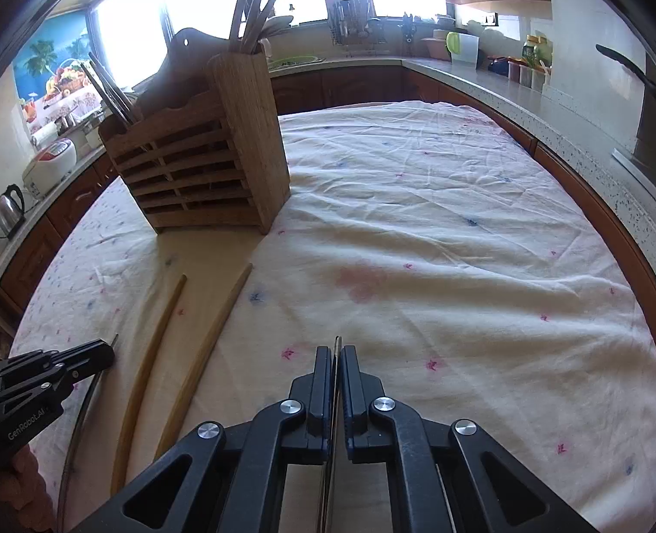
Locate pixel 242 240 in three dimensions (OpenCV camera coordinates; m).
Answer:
(-0.067, -0.021, 0.203)

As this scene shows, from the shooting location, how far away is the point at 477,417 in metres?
0.094

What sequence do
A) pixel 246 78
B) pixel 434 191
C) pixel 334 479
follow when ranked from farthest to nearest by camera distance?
pixel 434 191 → pixel 246 78 → pixel 334 479

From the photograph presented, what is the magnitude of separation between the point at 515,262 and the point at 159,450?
0.820 feet

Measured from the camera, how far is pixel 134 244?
23.2 cm

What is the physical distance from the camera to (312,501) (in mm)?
80

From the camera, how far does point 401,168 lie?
244mm

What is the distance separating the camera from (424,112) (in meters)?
0.363

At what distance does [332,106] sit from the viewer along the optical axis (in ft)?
3.480

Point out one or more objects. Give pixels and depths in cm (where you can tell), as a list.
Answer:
- counter [585, 131]
- cloth [455, 248]: 16.5 cm
- holder [206, 161]: 16.2 cm

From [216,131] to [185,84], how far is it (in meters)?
0.042

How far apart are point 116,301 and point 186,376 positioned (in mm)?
121

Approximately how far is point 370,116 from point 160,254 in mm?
346

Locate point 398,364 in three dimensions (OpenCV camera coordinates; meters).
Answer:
(0.035, 0.047, 0.121)

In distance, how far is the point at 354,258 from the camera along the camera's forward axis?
17.1 cm

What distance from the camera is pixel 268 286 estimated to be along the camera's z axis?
0.166m

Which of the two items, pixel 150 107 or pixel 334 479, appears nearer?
pixel 334 479

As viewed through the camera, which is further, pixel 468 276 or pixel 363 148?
pixel 363 148
